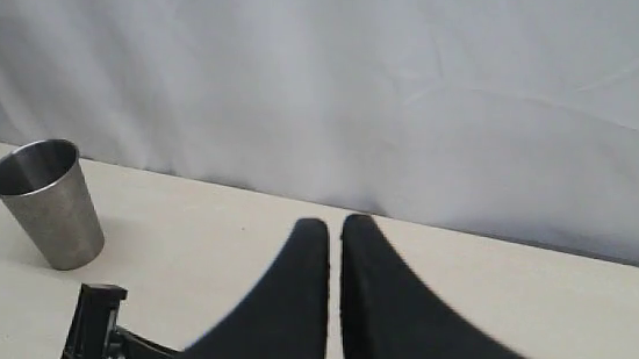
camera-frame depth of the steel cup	0.559 metres
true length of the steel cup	0.138 metres
